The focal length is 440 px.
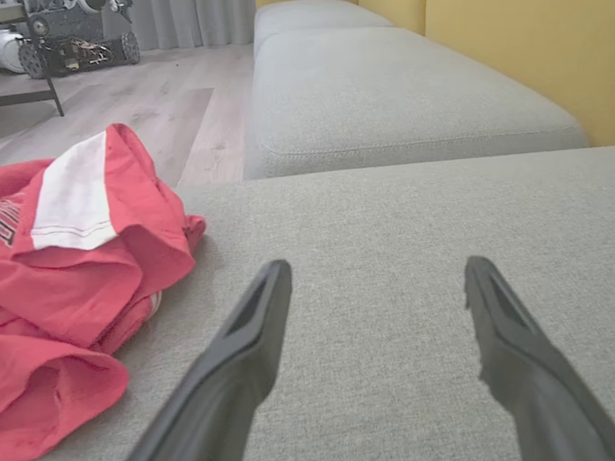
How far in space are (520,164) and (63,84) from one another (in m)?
2.88

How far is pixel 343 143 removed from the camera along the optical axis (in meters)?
0.65

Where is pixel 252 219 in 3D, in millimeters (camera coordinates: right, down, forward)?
(-47, -10, 398)

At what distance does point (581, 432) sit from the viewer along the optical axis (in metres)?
0.06

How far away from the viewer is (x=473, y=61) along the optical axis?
3.243 ft

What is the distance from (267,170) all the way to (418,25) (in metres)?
1.26

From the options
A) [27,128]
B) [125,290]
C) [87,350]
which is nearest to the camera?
[87,350]

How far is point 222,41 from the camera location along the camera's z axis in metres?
3.64

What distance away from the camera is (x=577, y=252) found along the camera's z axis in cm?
29.5

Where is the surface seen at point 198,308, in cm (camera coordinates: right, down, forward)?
(-7.0, 5.1, 30.1)

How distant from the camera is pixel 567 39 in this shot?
752 mm

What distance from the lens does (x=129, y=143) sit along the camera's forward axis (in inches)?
14.63

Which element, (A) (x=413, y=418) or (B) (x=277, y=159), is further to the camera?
(B) (x=277, y=159)

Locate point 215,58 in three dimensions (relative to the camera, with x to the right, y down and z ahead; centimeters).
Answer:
(-62.1, -118.0, 313.6)

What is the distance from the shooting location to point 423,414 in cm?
21.3

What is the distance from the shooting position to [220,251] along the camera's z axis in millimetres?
358

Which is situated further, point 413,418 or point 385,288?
point 385,288

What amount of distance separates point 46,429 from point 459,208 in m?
0.32

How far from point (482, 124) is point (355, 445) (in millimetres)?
582

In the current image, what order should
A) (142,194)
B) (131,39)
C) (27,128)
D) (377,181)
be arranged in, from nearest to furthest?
(142,194) → (377,181) → (27,128) → (131,39)

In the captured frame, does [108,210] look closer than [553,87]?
Yes

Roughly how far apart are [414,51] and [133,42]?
2.70 metres

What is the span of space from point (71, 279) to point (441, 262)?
23.0cm
